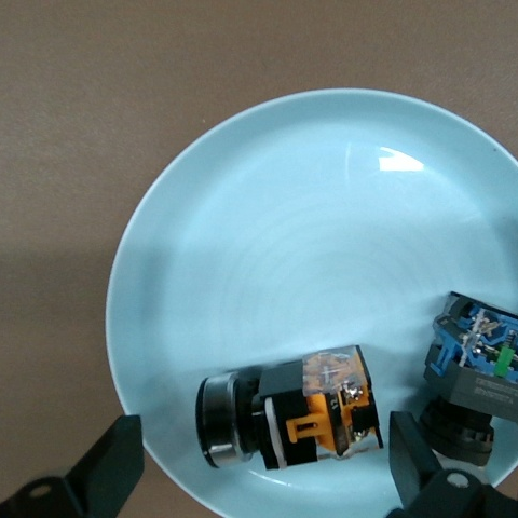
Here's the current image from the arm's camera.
From the orange cap at (297, 421), the jaws are off to the left as seen in the photo.
From the camera's view, the round pale-blue plate at (335, 194) is located, with respect to the hand, on the right.
Sliding the round pale-blue plate at (335, 194) over to the orange cap at (297, 421) would move it in the image in this vertical direction: down.
